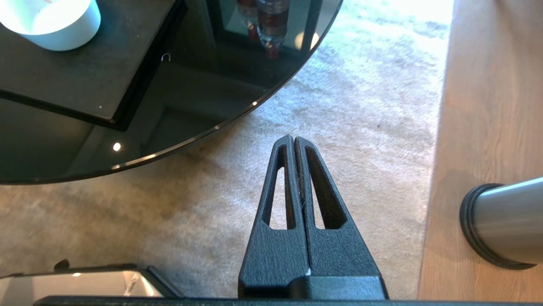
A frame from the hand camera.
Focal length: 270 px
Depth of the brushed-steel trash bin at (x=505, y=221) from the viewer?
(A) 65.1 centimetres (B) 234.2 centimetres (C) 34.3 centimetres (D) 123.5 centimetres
(A)

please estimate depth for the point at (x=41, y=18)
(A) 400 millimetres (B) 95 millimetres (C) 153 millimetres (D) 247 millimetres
(A)

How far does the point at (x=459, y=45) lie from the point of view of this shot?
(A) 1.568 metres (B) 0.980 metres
(B)

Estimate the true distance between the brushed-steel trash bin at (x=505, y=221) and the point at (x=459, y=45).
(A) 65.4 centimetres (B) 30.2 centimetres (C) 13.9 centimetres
(A)

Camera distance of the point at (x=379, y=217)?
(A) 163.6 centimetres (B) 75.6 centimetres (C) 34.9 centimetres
(B)

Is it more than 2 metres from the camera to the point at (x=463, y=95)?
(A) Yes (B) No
(B)

